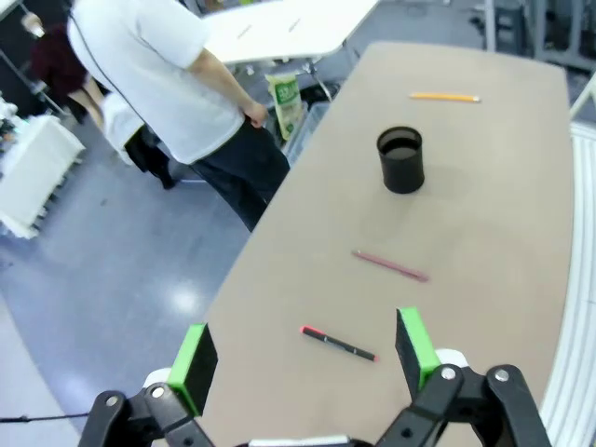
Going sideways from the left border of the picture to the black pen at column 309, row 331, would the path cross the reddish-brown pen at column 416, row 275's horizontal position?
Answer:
No
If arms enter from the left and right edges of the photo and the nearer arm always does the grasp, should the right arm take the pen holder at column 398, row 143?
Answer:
Yes
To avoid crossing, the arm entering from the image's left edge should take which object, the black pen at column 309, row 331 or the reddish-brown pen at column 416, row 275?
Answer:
The black pen
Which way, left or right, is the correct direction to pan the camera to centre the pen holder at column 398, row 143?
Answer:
Right
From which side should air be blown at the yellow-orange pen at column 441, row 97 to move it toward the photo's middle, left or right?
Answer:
Right
